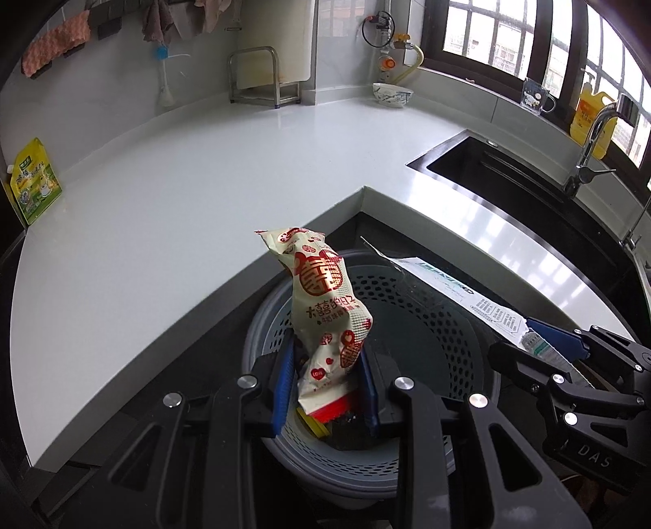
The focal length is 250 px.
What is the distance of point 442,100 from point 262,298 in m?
0.767

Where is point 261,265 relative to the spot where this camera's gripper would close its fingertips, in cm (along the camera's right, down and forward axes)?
(-5.4, -4.1, 7.4)

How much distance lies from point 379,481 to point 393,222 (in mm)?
270

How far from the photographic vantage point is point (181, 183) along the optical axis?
10.68 inches

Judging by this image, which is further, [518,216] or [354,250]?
[518,216]

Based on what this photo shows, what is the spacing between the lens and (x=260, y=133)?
0.379 meters

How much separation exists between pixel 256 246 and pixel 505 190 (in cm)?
64.7

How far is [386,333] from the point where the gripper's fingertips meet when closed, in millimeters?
285

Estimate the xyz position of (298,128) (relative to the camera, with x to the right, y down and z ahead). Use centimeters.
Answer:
(-4.8, -26.2, 39.5)

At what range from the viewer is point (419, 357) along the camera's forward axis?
35.8 cm

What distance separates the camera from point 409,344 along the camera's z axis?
0.368 metres

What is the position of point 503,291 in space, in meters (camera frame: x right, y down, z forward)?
(0.192, 0.020, 0.219)

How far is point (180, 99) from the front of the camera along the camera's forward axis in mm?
461

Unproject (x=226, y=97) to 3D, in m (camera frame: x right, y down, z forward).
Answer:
(-0.293, -0.518, 0.560)

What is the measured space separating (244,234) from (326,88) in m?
0.548

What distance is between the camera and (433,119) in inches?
21.56

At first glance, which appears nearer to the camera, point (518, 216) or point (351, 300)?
point (351, 300)

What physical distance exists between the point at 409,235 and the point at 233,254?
190mm

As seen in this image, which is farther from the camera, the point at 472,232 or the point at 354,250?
the point at 354,250

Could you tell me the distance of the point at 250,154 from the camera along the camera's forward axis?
1.050ft

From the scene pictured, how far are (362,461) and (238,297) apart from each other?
24.3cm

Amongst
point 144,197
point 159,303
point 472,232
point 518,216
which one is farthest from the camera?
point 518,216

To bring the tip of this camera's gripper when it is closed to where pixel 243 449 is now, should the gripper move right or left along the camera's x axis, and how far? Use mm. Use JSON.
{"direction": "left", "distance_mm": 21}

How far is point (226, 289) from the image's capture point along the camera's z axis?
0.601 feet

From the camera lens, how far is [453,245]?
0.238m

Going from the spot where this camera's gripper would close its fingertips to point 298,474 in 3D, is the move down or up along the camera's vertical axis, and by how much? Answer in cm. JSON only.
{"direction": "down", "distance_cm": 12.6}

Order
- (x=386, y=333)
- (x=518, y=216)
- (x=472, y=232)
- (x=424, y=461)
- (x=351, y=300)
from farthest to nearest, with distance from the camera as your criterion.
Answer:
(x=518, y=216), (x=386, y=333), (x=472, y=232), (x=351, y=300), (x=424, y=461)
